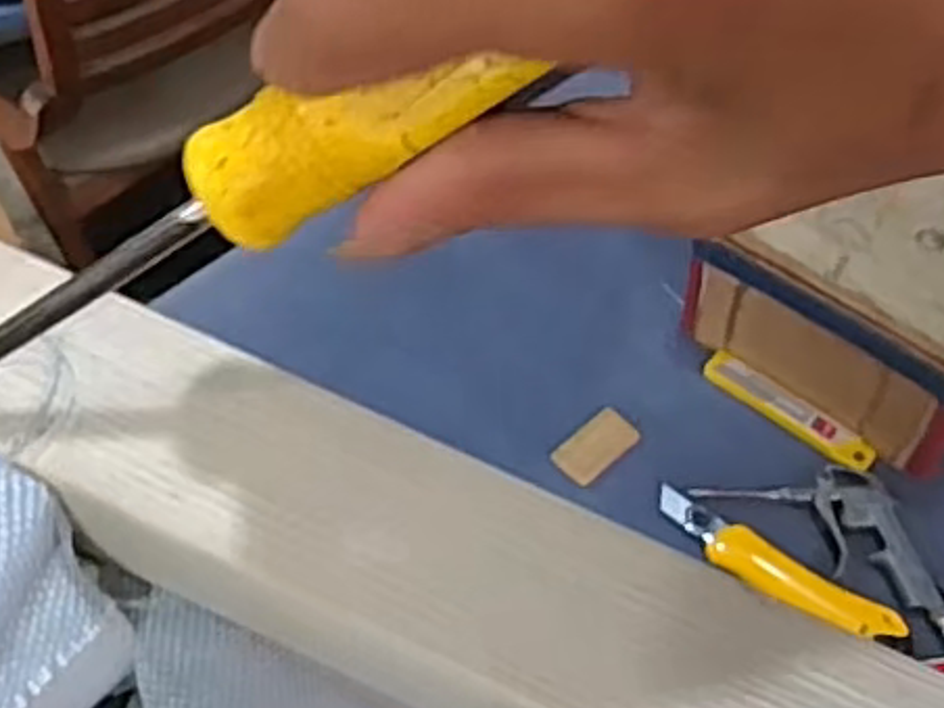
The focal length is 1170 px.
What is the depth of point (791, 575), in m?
0.763
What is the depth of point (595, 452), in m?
0.837
